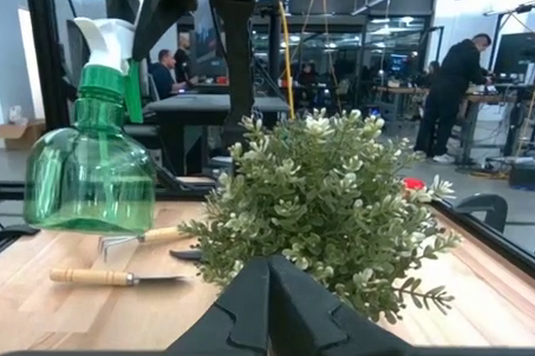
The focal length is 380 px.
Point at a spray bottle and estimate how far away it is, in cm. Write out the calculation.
Pixel: (90, 167)
Opposite edges: (87, 232), (100, 20)
Size in the image = √((100 - 87)² + (232 - 20)²) = 212 px
True size ≈ 14.2 cm
Depth = focal length · true size / size in the image = 380 · 14.2 / 212 = 25.5 cm
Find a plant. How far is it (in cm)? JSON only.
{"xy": [317, 204], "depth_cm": 24.5}
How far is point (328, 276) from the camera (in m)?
0.234
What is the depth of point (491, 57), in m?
4.129
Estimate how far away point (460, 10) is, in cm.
481.0
